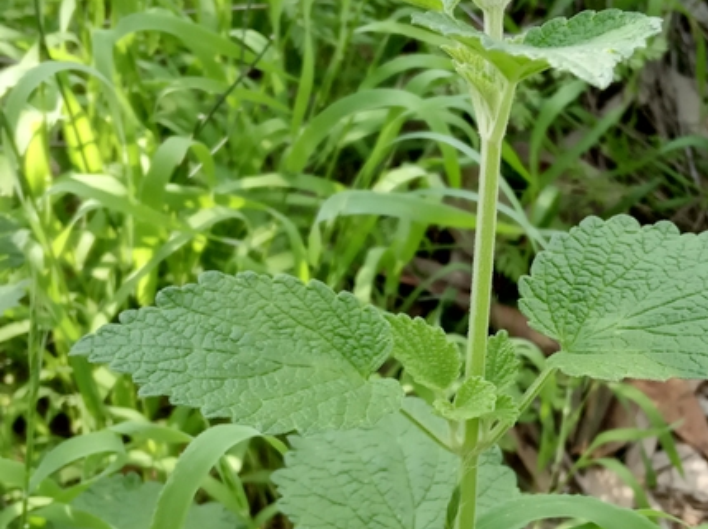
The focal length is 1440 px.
Query: Please tell me the depth of the upright stem seen at (477, 369) as seen from the camera. Give it in metres.
Result: The upright stem seen at (477, 369) sits about 0.288m away.
Query: If I'm looking through this camera, how far away is the spot at (637, 322)? Give it in metres.
Result: 0.294m, roughly.
Query: For this image, determine the depth of the green leaf seen at (256, 353). Give it in metres.
Result: 0.281m, roughly.
Query: Depth estimate for the spot at (160, 374), please. Give it in metres.
Result: Depth: 0.273m.
Query: What is the true 3D distance from the green leaf seen at (256, 353) to the upright stem seen at (477, 369)? Give it in metres.
Result: Around 0.044m.
Query: From this vantage point, how far off is the spot at (236, 332)? Give it in metres.
Result: It's roughly 0.281m from the lens.
Query: How far is the spot at (151, 328) from where the picture was taken? Give it in metres.
Result: Its depth is about 0.281m.
